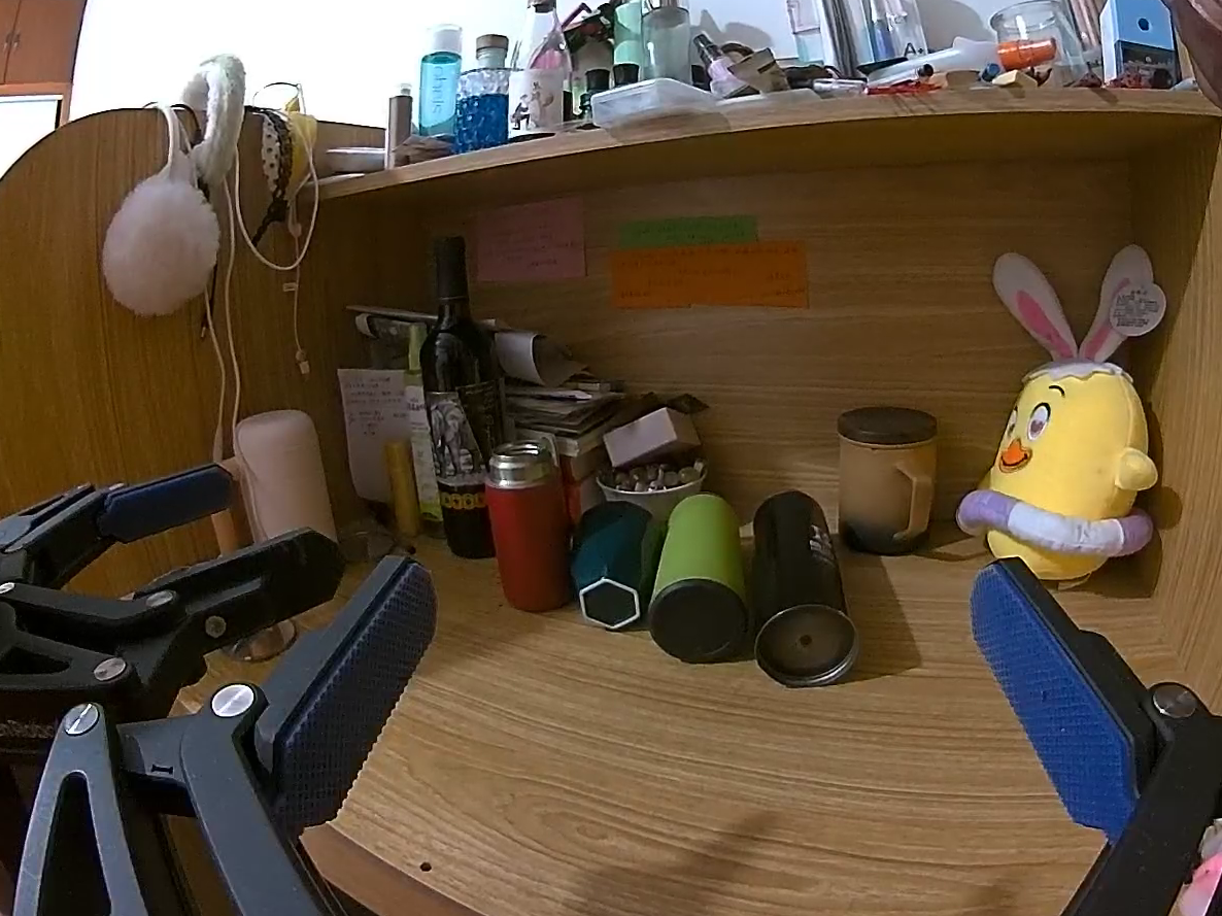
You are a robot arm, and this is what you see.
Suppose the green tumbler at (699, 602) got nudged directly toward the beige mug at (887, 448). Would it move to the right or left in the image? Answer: right
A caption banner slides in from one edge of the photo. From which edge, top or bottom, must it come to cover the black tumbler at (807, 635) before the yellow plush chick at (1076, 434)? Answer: bottom
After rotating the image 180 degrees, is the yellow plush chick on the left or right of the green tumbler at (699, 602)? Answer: left
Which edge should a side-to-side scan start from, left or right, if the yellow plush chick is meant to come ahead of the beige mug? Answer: right
